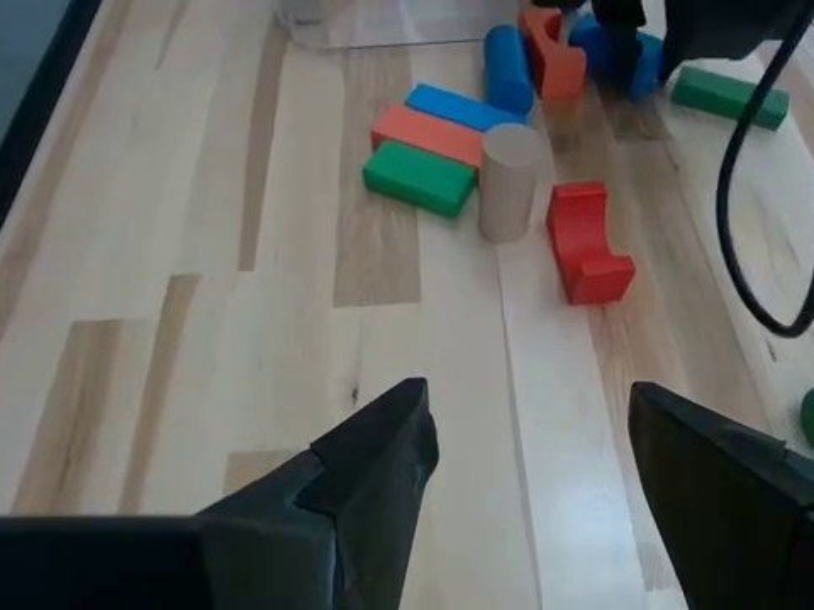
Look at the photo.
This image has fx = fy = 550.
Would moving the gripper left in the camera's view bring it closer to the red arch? no
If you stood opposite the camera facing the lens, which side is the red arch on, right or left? left
